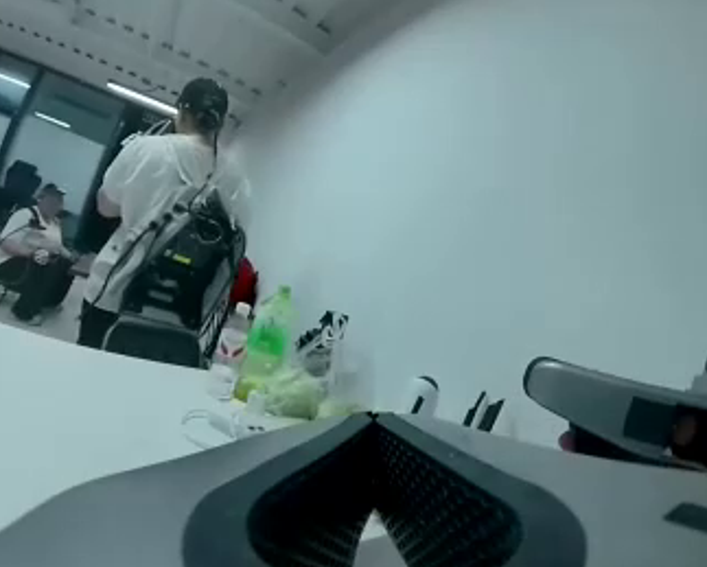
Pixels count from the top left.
Q: How far does pixel [303, 20] lie from the point of view of this shot? Use feet.
A: approximately 6.9 feet
Q: How much farther than pixel [134, 180] is pixel [305, 60] from the camera? Use feet.
A: approximately 5.7 feet
Q: Distance from pixel [160, 95] to pixel [305, 60]? Use feet.
A: approximately 7.8 feet
Q: Pixel [261, 222]: less than 20 feet from camera? Reply YES or NO.
A: YES
Q: Pixel [228, 55] is how far from the camera? Use feet.
A: approximately 9.4 feet
Q: Depth ordering question: pixel [160, 95] in front of pixel [384, 338] relative to the camera? Reply YES or NO.
A: NO
Q: Estimate the distance that separates pixel [228, 55] and pixel [303, 20]. Use feet.
A: approximately 4.0 feet
